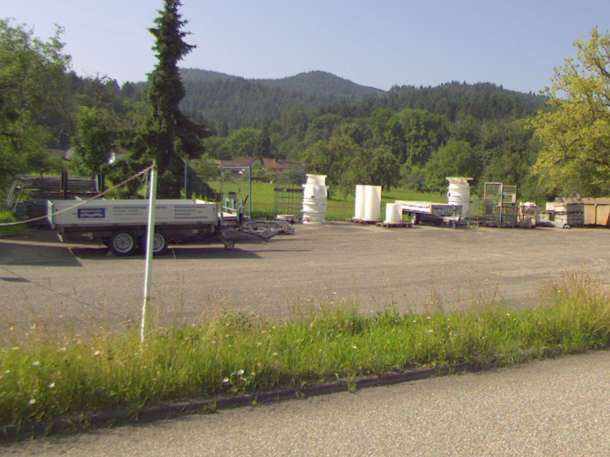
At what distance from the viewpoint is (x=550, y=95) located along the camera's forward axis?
32309 millimetres

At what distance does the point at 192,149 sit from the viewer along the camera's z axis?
25.5 meters

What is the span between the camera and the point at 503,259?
13733mm

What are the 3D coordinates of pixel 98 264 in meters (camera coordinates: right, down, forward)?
(-3.42, 0.57, 10.85)

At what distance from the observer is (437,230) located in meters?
21.0

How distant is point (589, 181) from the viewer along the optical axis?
32301 mm

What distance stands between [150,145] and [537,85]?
20.5 metres

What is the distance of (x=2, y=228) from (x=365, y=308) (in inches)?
430

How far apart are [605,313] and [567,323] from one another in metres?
0.68

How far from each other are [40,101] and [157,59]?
11.6m

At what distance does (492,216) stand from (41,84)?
25.4 meters

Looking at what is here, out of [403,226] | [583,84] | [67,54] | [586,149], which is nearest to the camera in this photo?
[403,226]

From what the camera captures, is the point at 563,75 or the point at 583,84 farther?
the point at 563,75

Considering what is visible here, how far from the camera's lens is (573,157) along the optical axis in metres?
29.4

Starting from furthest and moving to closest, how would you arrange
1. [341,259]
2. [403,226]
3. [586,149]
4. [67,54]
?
[67,54] → [586,149] → [403,226] → [341,259]

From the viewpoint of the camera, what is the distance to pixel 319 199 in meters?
24.2

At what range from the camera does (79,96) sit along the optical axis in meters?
35.2

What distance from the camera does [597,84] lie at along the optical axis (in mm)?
32231

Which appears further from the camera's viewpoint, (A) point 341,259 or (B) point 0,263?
(A) point 341,259

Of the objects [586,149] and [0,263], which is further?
[586,149]

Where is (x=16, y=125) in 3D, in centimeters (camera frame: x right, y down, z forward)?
(-1759, -615, 3999)

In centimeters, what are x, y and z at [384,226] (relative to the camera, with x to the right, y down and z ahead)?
(281, -5, 2176)

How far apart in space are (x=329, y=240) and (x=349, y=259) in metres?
3.65
